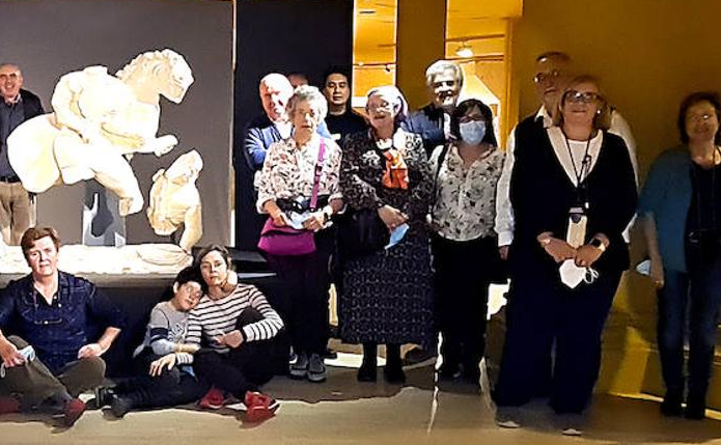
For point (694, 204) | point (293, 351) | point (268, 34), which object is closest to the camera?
point (694, 204)

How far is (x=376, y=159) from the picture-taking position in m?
4.21

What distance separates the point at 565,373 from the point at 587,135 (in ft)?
3.11

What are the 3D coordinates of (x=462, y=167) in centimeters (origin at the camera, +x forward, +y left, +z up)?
(426, -43, 24)

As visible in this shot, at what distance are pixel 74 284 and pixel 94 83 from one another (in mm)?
1517

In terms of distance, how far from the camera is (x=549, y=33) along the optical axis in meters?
4.55

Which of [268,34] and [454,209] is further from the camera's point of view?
[268,34]

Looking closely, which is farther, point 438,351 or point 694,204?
point 438,351

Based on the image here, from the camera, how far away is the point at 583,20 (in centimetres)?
440

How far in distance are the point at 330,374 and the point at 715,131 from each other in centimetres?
202

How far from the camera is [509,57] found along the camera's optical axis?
9.65 meters

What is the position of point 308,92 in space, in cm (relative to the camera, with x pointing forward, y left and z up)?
(432, 23, 57)

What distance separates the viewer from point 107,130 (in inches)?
204

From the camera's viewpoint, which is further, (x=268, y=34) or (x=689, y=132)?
(x=268, y=34)

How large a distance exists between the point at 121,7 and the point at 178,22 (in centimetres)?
35

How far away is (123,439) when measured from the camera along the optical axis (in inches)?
142

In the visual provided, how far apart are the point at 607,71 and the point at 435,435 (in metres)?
1.78

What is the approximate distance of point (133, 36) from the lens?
228 inches

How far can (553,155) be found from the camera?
148 inches

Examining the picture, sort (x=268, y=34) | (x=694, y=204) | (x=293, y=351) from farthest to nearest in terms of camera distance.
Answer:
(x=268, y=34)
(x=293, y=351)
(x=694, y=204)

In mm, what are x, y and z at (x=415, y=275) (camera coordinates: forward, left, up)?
(4315, -238, -231)

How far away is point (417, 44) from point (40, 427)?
346cm

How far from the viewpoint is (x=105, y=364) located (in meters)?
4.21
